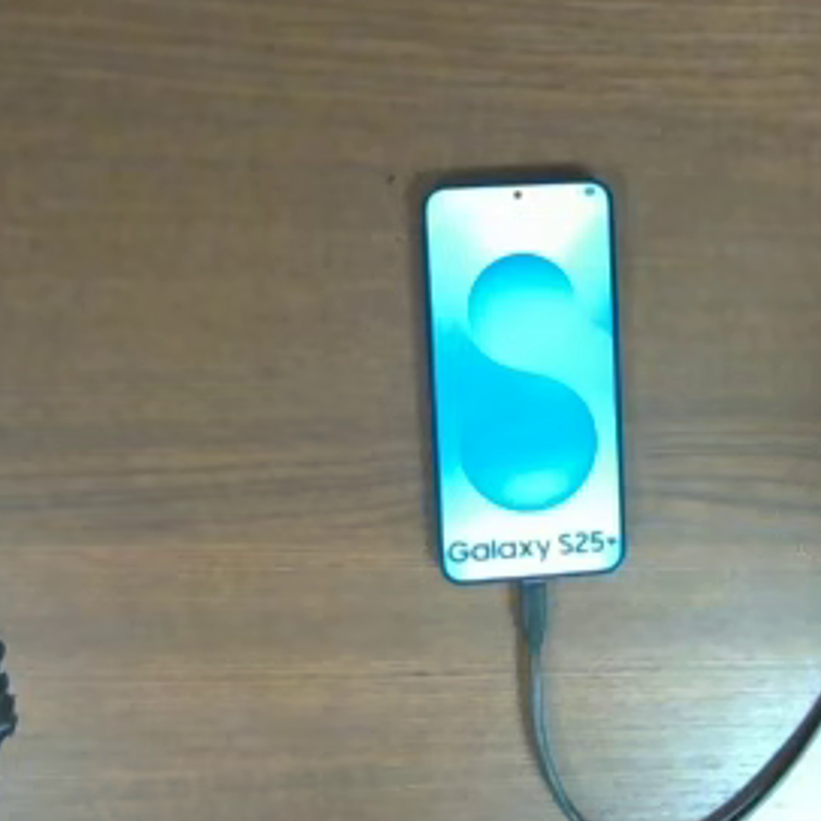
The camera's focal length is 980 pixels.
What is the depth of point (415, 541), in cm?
39.8
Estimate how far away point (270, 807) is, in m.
0.398
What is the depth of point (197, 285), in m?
0.381
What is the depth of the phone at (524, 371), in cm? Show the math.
Real size ≈ 15.8 cm
Opposite edges: (517, 182), (532, 577)
Apparent size = √((532 - 517)² + (577 - 182)²) = 395 px
Depth = focal length × real size / apparent size = 980 × 15.8 / 395 = 39.2 cm
